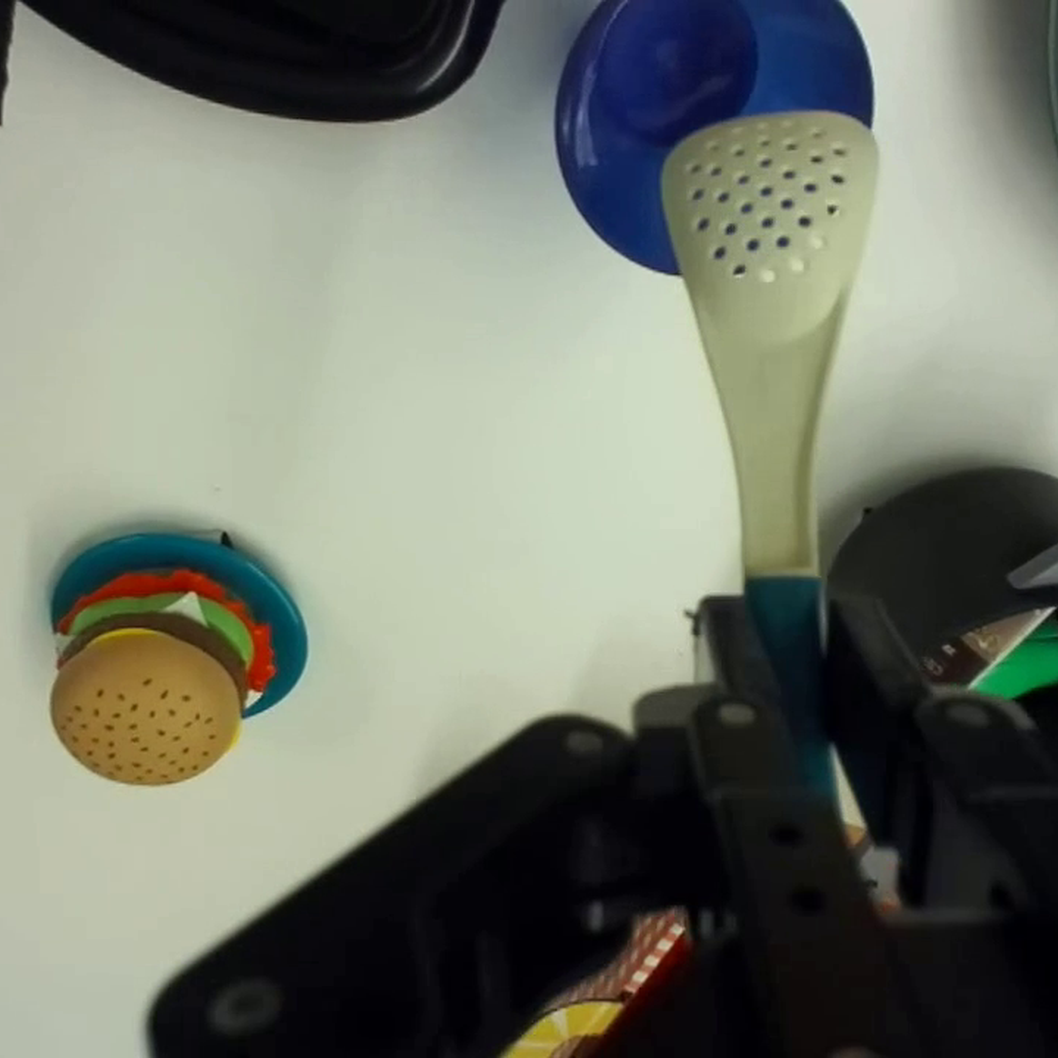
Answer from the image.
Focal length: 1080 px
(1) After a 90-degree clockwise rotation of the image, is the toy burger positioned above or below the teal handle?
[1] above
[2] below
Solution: 1
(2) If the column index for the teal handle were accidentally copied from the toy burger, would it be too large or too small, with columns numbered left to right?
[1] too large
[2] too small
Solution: 2
